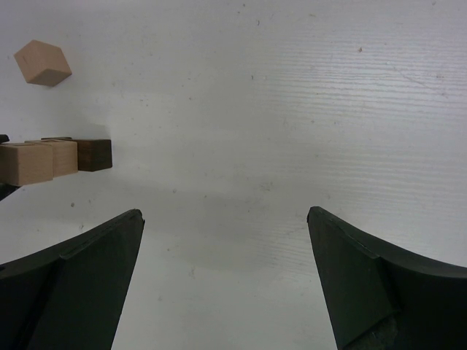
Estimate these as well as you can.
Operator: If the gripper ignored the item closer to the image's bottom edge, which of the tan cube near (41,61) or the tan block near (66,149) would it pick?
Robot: the tan cube
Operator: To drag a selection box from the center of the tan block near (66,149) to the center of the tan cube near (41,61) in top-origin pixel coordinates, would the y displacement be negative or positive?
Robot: negative
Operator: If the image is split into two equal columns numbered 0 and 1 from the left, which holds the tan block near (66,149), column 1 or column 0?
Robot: column 0
